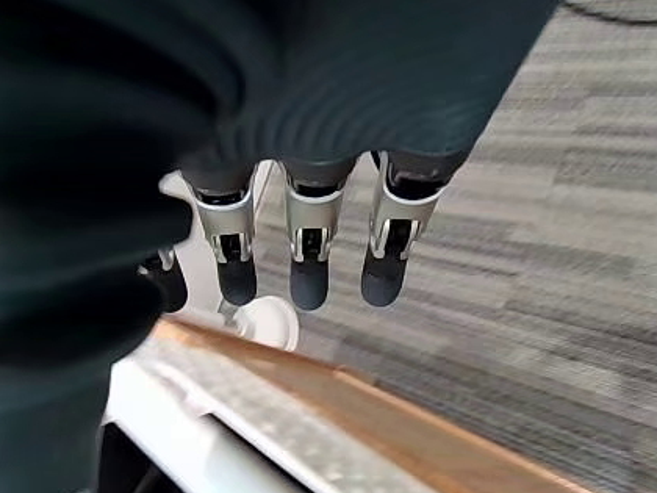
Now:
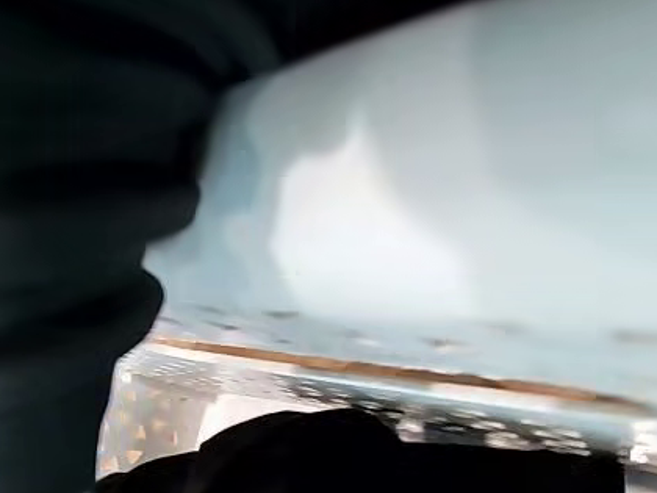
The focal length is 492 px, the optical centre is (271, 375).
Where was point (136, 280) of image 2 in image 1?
on the gripper
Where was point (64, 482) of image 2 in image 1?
on the gripper
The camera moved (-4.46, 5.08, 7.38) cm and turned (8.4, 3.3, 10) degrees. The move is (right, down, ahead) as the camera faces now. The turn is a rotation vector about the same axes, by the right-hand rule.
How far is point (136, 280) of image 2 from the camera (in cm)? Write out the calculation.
Same point in image 1: it moves with the camera, so can't triangulate
Estimated depth ~ 6.8 cm
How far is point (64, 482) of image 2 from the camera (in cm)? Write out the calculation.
Same point in image 1: it moves with the camera, so can't triangulate
Estimated depth ~ 7.6 cm
